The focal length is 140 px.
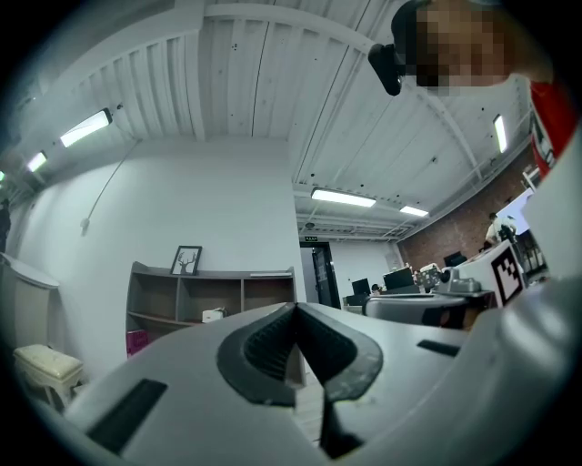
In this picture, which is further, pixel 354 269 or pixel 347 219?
pixel 354 269

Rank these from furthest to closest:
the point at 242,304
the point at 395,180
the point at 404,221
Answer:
the point at 404,221 > the point at 395,180 > the point at 242,304

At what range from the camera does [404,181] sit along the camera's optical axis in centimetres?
215.6

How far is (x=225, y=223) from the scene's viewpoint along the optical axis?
0.86 meters

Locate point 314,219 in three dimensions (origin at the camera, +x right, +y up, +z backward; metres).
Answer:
(0.464, 0.270, -2.827)

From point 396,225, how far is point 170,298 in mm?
4858

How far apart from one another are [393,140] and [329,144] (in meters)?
0.95

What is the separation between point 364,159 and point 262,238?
1.95 metres

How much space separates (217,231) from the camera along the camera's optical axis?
2.684 feet

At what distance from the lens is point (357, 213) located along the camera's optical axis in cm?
297.3

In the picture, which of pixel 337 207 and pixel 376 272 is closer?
pixel 337 207

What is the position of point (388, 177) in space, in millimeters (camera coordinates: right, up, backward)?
(1763, 1000, -2102)

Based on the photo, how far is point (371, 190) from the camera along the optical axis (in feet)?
7.89

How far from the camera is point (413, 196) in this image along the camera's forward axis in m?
2.55

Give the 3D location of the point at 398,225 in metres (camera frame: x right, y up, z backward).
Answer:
(3.212, 0.225, -3.522)

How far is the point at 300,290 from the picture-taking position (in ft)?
2.52

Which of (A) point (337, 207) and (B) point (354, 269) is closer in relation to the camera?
(A) point (337, 207)

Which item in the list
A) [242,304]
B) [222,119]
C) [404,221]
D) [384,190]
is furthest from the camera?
[404,221]

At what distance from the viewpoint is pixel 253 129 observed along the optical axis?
135.4cm

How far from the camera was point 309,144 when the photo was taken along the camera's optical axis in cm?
158.1

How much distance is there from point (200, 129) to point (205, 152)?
28.7 cm

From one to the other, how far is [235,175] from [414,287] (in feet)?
8.79

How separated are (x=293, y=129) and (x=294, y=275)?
5.281ft
